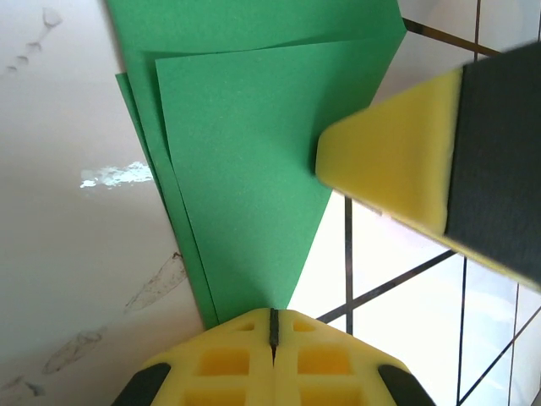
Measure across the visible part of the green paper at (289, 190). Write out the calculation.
True size ≈ 6.4 cm
Endpoints: (275, 48), (298, 277)
Size in pixels = √((298 - 275)² + (277 - 48)²) = 230 px
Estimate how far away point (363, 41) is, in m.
0.11
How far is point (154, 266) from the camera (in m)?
0.07
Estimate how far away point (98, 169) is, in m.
0.06
